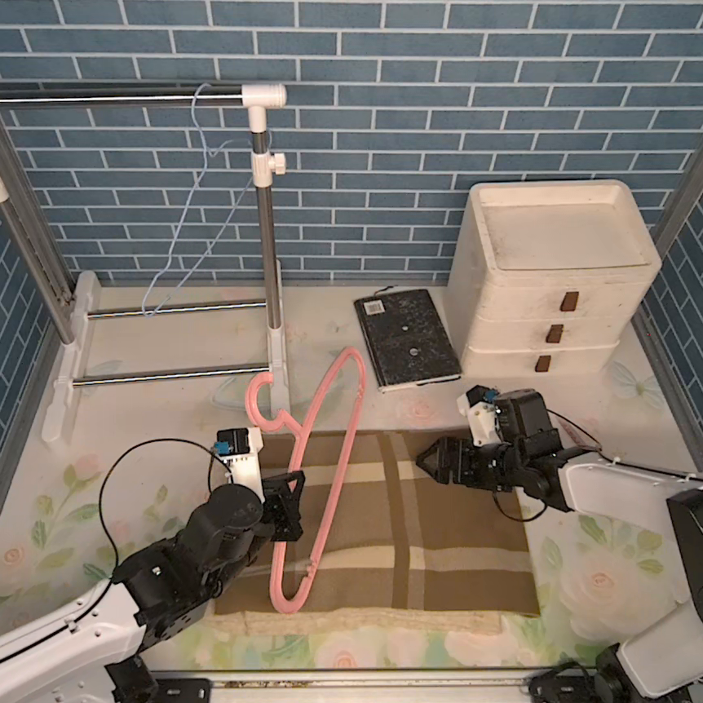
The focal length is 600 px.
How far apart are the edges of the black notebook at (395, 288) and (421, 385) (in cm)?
21.8
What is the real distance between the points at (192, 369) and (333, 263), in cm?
36.0
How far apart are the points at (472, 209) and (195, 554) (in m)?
0.679
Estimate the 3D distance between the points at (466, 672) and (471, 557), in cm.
14.5
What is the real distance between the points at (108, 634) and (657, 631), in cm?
53.0
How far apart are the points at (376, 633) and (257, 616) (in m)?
0.162
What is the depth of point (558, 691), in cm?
76.1
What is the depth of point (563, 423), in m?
1.024
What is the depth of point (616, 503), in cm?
60.2
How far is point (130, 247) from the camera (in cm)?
119.9
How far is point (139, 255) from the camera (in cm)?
121.4
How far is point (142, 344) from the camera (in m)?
1.125
